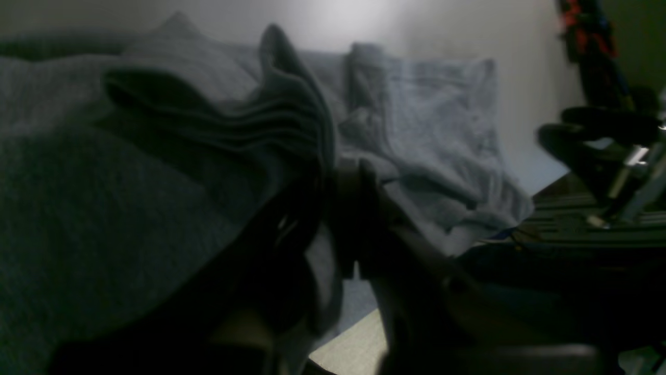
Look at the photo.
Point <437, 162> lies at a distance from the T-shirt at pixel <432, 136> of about 27mm.
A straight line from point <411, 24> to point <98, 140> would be 290mm long.
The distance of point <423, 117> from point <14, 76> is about 268mm.
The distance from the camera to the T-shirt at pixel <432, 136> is 262mm.
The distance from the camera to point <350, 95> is 227mm.
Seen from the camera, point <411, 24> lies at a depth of 294mm.
